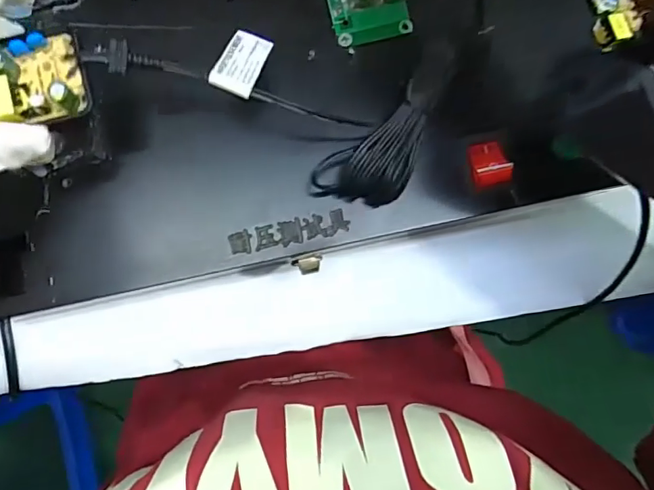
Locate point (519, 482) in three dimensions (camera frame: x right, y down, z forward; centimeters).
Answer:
(8.0, 10.0, 23.2)

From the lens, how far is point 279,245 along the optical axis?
0.255m

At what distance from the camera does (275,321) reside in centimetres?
31.2

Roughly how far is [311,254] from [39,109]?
140 millimetres

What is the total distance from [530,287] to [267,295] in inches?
5.98

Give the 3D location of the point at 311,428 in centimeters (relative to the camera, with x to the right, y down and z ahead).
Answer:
(-0.9, 9.3, 26.8)

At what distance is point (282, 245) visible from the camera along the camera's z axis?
25.5 cm

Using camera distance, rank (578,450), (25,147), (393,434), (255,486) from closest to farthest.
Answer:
(25,147), (255,486), (393,434), (578,450)

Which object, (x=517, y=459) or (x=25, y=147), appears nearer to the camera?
(x=25, y=147)

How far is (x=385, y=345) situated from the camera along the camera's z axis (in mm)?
396

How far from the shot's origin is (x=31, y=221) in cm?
24.4

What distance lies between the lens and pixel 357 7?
264 millimetres

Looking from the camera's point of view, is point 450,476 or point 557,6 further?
point 557,6

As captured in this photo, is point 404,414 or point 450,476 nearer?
point 450,476

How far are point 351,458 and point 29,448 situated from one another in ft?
3.290

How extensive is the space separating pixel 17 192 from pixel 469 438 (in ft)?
0.819

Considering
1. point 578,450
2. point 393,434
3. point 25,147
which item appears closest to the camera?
point 25,147

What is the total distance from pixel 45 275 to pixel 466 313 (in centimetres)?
23.4

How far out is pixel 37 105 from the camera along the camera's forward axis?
0.192m

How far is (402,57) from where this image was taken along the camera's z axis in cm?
26.4

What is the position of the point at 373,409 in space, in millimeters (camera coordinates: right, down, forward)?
(24, 86, 276)

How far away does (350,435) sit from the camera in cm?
26.1
